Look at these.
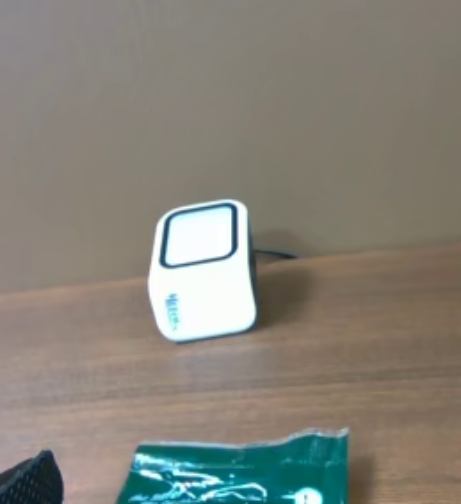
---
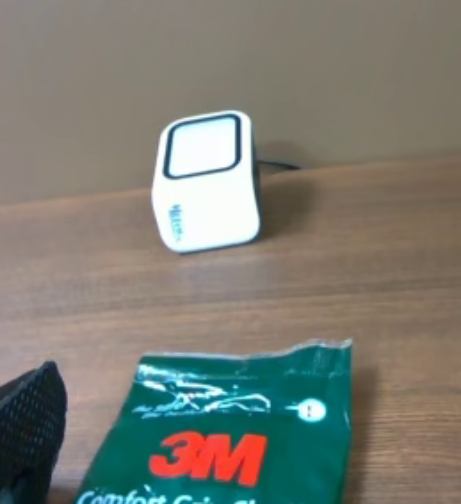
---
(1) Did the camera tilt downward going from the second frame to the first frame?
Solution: no
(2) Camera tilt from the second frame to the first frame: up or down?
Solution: up
